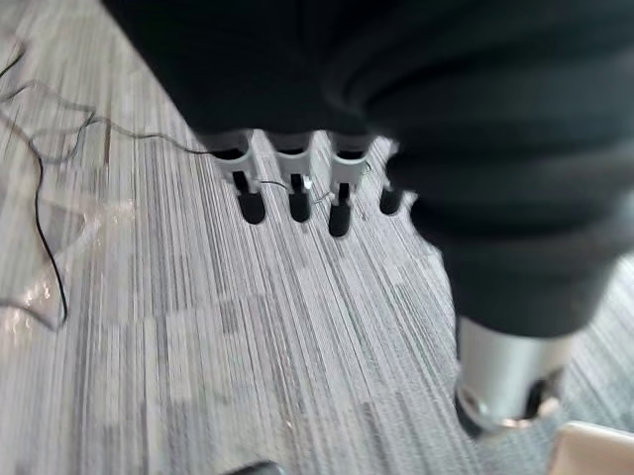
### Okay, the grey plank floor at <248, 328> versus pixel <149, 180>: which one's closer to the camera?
the grey plank floor at <248, 328>

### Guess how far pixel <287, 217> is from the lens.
roughly 0.768 m

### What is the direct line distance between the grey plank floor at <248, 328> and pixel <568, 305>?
roughly 0.601 m

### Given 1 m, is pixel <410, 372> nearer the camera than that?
yes

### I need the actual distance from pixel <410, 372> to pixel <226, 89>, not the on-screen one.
roughly 0.607 m

